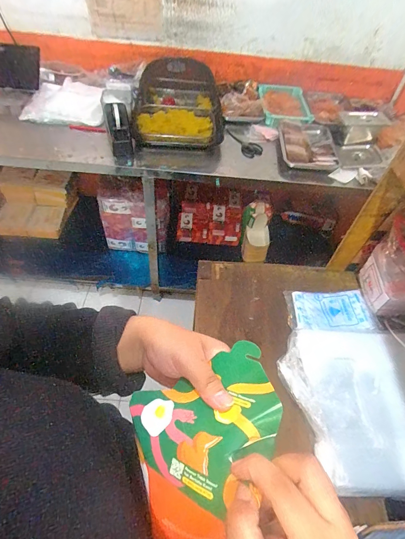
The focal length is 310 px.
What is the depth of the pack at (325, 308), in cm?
75.5
